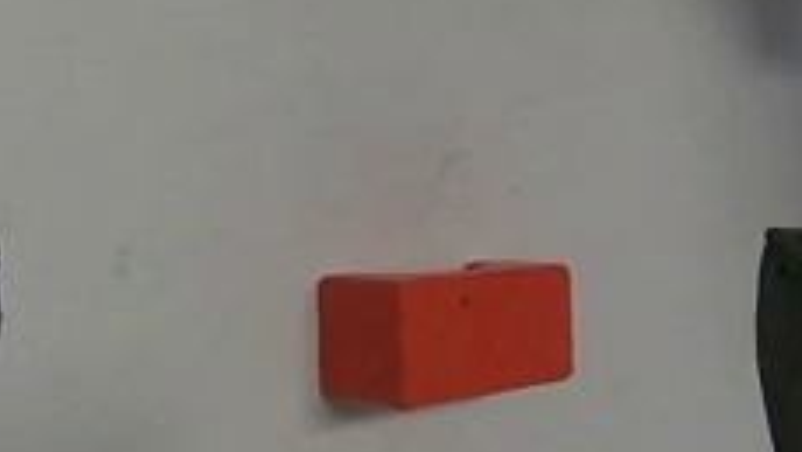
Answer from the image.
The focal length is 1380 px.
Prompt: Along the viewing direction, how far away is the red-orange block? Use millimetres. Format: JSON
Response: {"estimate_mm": 316}

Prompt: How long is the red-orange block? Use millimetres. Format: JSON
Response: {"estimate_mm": 65}

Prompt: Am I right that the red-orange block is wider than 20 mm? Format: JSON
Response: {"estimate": true}

